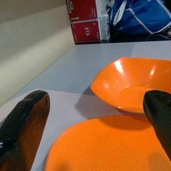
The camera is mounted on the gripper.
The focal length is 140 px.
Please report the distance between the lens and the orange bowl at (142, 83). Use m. ~0.323 meters
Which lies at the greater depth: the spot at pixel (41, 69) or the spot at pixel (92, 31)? the spot at pixel (92, 31)
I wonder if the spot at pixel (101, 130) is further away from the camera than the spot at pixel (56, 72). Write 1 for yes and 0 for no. 0
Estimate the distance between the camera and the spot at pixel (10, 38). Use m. ~0.436 meters
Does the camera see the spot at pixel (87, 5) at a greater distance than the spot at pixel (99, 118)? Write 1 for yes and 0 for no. 1
